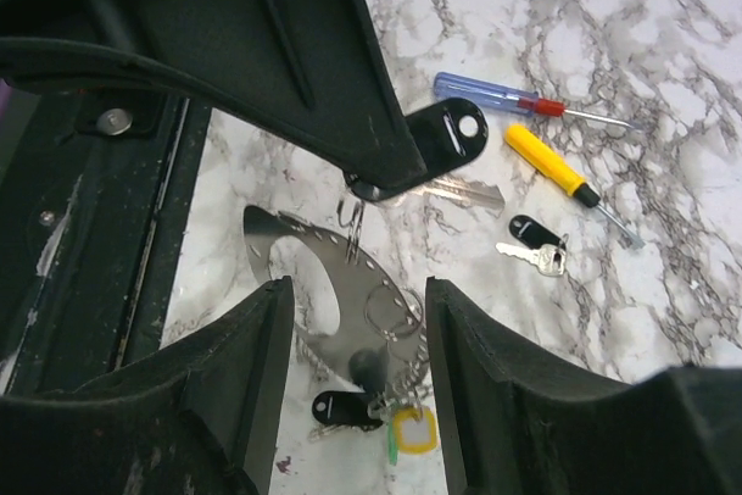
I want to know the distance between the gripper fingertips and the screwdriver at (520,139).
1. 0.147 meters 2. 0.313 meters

2

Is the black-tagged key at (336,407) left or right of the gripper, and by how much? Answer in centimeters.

Left 2.0 centimeters.

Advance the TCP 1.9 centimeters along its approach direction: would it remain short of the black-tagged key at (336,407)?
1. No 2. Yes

2

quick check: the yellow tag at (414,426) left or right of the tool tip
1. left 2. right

2

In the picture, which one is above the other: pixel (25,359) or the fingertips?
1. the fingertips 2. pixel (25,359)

1

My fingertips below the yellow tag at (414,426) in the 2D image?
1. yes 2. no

2

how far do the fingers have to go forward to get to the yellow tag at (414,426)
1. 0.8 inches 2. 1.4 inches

1

